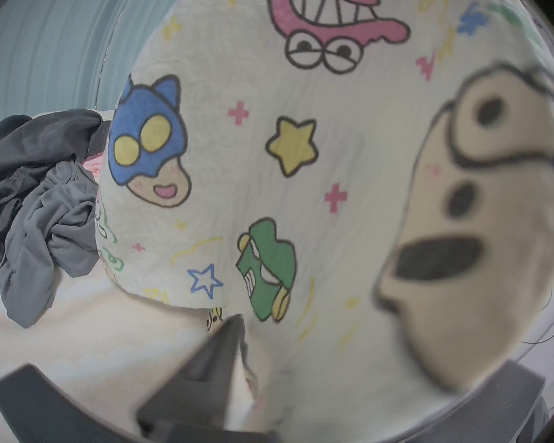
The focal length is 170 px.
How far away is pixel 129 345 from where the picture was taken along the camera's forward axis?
8.7 cm

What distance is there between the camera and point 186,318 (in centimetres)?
13.2

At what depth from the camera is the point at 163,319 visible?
0.120m

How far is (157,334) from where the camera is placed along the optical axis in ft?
0.349

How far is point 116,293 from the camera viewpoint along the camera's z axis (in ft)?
0.366

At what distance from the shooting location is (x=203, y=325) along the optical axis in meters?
0.135

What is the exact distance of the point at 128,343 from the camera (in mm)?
88

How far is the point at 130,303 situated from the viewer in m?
0.113

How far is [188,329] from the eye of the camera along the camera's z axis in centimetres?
12.4
